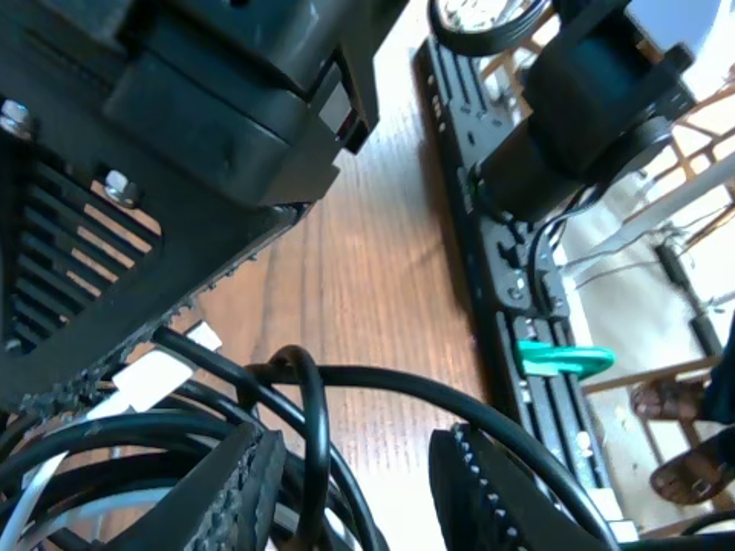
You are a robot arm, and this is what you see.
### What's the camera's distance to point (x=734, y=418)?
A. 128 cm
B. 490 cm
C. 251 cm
A

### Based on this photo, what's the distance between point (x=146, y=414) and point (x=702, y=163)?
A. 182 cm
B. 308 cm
B

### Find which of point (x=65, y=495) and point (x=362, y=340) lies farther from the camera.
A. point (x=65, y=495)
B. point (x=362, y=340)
B

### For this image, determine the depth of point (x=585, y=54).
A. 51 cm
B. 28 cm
B

